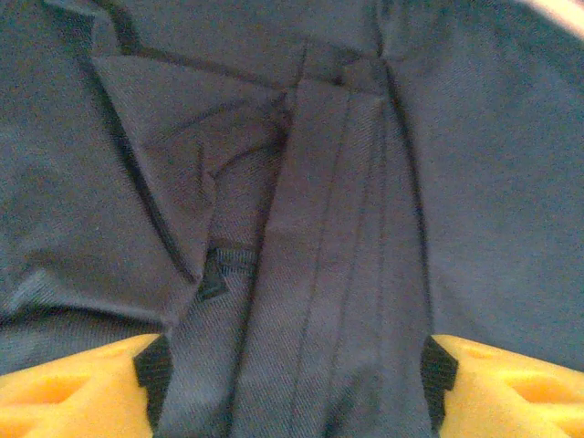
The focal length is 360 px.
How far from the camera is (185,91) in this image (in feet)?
0.509

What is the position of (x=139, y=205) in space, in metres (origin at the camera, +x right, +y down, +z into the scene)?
(-0.059, -0.006, 0.140)

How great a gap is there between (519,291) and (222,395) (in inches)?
5.90

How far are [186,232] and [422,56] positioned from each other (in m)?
0.151

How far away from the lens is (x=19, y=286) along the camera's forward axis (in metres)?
0.128

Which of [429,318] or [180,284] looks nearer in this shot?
[180,284]

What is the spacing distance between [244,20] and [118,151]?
0.298 feet

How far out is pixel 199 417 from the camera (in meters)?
0.126

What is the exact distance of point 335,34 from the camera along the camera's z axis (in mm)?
186

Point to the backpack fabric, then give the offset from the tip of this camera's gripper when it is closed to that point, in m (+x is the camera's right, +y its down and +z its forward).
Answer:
(319, 227), offset (0.011, -0.031, 0.056)

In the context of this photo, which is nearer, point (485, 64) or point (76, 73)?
point (76, 73)

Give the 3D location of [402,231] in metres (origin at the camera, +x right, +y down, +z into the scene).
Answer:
(0.054, 0.005, 0.173)

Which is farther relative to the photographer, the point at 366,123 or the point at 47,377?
the point at 366,123

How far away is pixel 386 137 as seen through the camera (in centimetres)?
17.7

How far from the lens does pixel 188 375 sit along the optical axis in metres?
0.127

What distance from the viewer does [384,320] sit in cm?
15.7

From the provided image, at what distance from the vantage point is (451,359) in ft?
0.259

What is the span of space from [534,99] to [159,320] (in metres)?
0.223
